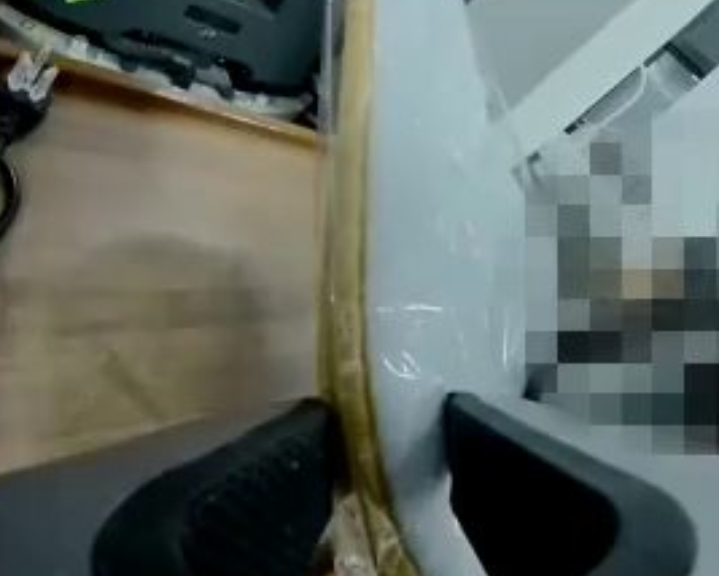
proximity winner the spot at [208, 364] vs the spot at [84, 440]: the spot at [84, 440]
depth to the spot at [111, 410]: 16 cm
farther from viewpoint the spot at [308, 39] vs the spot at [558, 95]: the spot at [308, 39]
